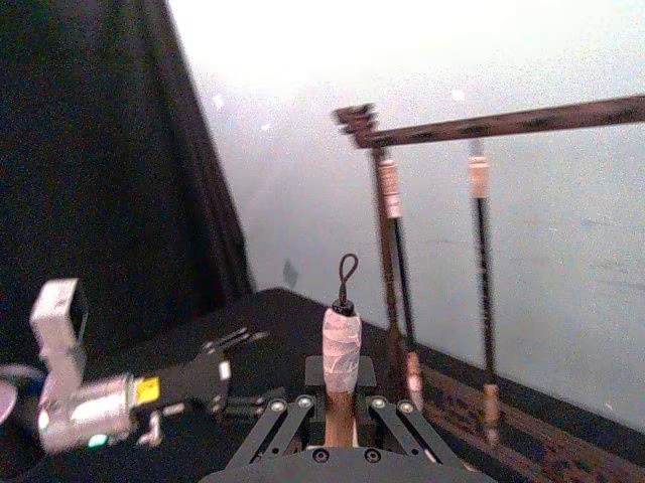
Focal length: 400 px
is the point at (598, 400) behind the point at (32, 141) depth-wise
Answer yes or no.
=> no
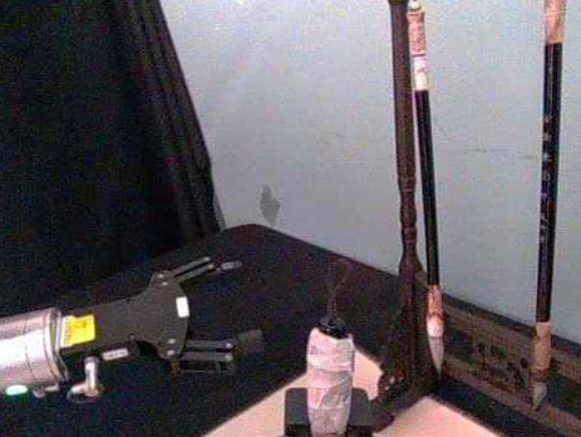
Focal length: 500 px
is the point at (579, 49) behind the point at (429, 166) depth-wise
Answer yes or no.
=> yes
